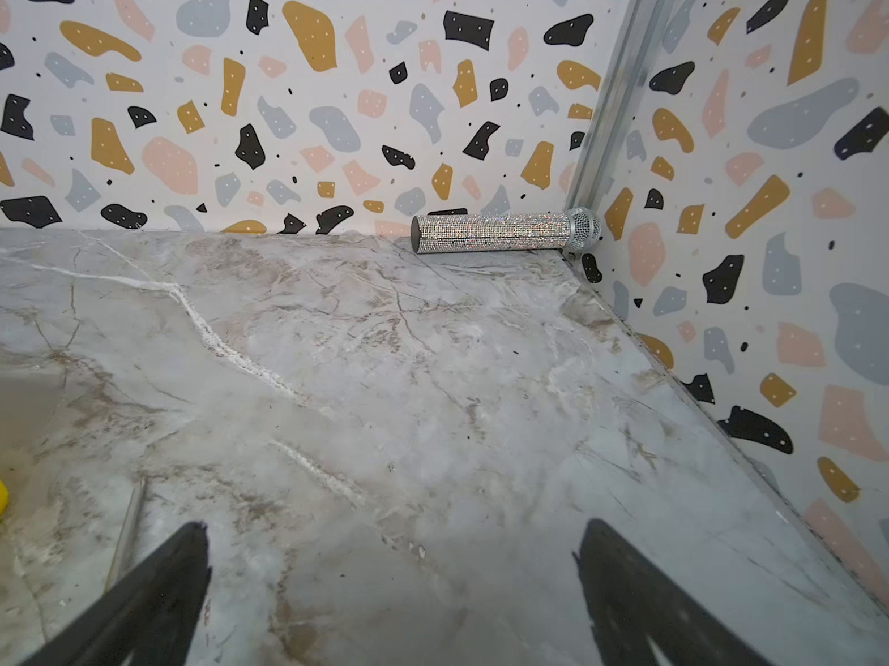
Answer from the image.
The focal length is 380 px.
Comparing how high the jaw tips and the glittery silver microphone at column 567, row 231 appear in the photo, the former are lower.
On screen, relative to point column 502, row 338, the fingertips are lower.
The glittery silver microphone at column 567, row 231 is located 43.0 centimeters from the end effector's fingertips.
